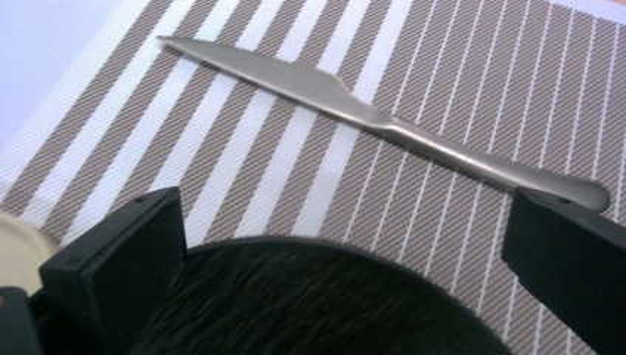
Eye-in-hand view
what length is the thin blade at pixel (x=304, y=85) 10.9 centimetres
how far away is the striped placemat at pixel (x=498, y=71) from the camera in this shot 17.2 centimetres
